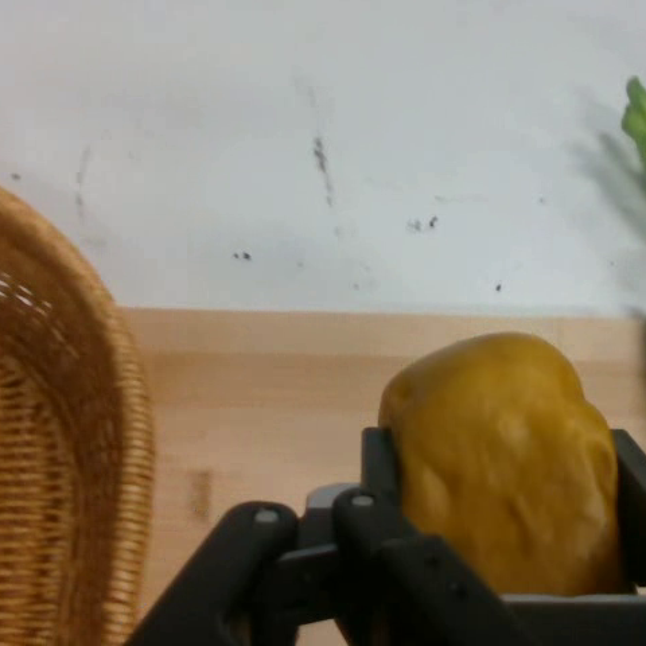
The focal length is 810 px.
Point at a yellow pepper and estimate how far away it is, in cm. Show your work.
Position in the image: (508, 459)
Edge pixels: (402, 477), (615, 457)
Size in pixels = √((615 − 402)² + (477 − 457)²) = 214 px
Real size ≈ 4.0 cm
Distance from the camera = focal length × real size ÷ size in pixels = 810 × 4.0 ÷ 214 = 15.1 cm
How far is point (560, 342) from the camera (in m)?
0.344
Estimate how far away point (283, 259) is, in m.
0.377
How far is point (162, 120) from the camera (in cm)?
40.3
